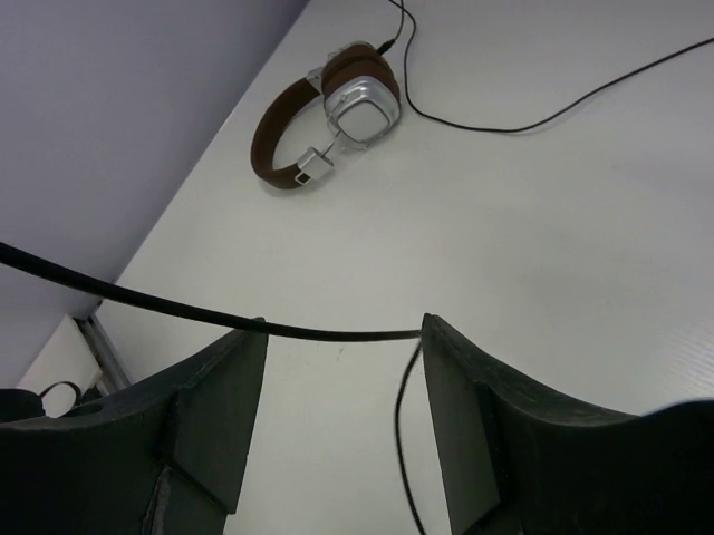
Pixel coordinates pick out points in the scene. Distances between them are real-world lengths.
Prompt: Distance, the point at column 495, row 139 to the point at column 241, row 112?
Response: Just about 42.4 cm.

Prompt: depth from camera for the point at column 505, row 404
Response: Its depth is about 7.6 cm.

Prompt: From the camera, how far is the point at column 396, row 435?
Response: Depth: 33.0 cm.

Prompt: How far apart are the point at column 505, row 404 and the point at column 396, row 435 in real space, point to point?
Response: About 27.3 cm, straight-line.

